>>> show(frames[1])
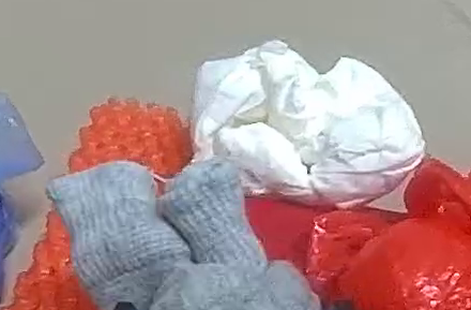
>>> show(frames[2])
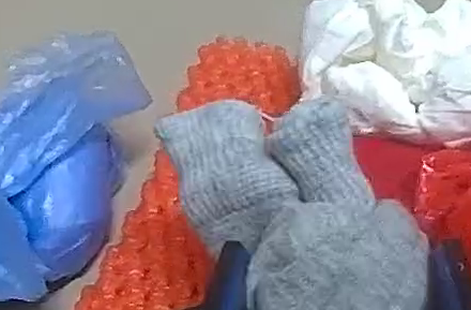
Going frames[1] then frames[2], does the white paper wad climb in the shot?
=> yes
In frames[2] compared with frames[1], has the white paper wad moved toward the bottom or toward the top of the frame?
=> toward the top
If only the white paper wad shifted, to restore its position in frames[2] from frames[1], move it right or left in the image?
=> right
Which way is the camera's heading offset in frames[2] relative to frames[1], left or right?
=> left
